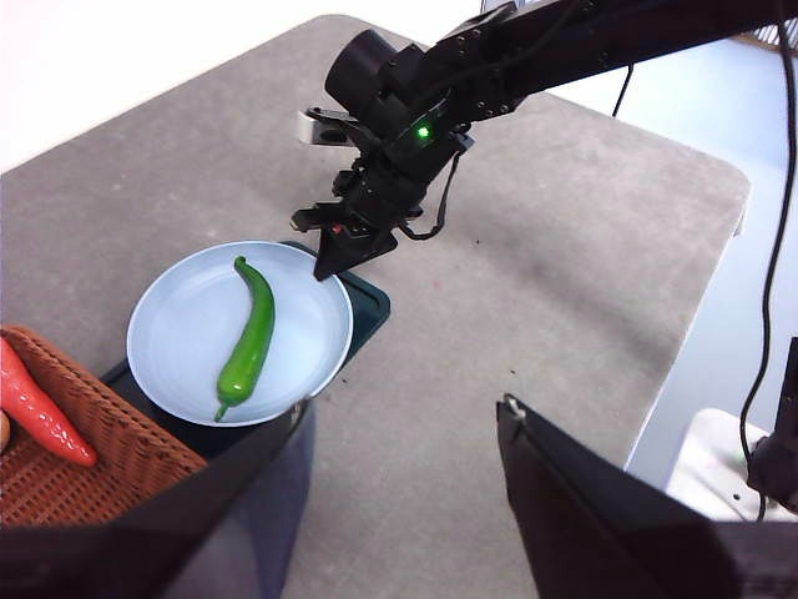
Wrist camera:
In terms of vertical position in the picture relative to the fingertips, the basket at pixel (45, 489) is further down.
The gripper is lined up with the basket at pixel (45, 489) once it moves 28 cm left and 22 cm down.
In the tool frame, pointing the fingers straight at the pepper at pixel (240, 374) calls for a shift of 15 cm left and 17 cm down.
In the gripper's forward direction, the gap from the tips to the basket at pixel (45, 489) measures 25 cm.
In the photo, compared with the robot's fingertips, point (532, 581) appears lower.
